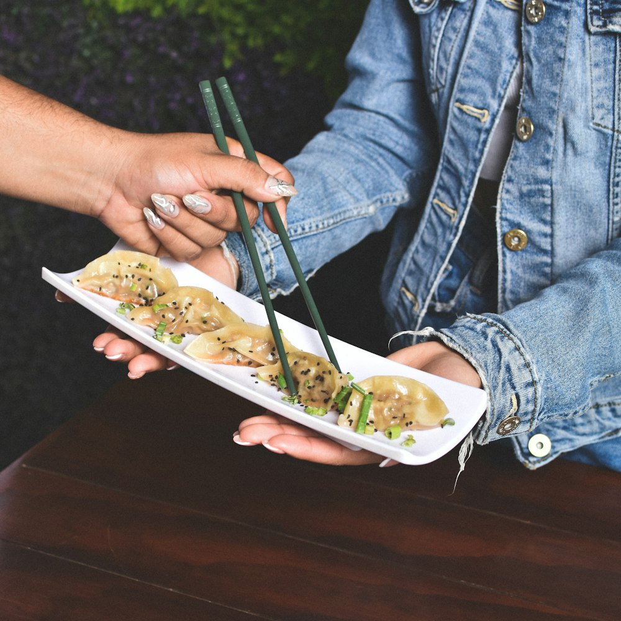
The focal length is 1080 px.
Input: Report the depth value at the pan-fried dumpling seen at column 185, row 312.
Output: Looks like 79.5 cm.
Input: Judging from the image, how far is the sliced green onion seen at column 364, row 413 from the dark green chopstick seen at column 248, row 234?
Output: Just about 16.3 cm.
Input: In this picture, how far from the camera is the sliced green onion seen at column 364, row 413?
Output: I'd say 69.4 cm.
